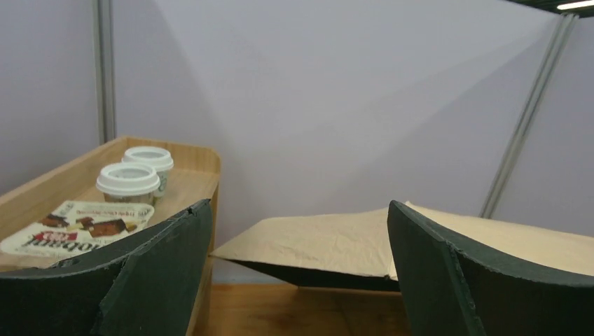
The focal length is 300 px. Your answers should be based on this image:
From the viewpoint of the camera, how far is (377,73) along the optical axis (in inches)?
32.93

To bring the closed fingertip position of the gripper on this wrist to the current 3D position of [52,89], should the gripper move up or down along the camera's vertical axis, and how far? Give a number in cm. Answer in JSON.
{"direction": "up", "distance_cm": 15.7}

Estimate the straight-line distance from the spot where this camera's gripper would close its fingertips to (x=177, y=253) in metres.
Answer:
0.062

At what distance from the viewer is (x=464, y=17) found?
0.831m

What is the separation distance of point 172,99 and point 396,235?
75.1cm

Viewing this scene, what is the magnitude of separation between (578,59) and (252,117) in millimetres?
922

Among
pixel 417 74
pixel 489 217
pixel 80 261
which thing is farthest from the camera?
pixel 489 217

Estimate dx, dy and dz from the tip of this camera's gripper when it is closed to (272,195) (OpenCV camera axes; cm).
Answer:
(-8.8, 5.6, 74.9)

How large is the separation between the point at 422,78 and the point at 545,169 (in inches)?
18.32

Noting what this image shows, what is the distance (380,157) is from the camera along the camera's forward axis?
927 mm

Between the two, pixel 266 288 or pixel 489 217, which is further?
pixel 489 217

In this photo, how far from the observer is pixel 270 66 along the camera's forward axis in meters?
0.774

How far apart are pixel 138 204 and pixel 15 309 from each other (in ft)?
1.139

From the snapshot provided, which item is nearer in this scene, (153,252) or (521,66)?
(153,252)

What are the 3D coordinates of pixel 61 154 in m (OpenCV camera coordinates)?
(-0.437, -0.030, 0.542)

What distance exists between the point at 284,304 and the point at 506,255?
2.968ft

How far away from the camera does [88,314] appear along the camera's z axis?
0.062 meters

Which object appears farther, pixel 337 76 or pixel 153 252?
pixel 337 76

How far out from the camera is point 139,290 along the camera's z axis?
0.081 meters

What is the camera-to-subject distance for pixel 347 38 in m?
0.788

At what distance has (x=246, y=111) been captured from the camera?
802 millimetres

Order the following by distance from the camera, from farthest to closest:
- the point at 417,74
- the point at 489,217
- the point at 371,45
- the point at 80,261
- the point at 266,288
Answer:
the point at 489,217
the point at 266,288
the point at 417,74
the point at 371,45
the point at 80,261

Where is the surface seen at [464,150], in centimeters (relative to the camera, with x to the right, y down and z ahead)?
(52.8, -6.5, 98.0)

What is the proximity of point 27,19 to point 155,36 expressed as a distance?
278 millimetres

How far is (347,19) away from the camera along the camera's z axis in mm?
772

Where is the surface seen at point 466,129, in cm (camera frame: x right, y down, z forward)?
(52.1, -13.3, 95.3)

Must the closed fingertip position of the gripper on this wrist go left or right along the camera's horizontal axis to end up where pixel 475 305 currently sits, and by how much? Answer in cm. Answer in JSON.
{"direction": "right", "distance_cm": 4.4}
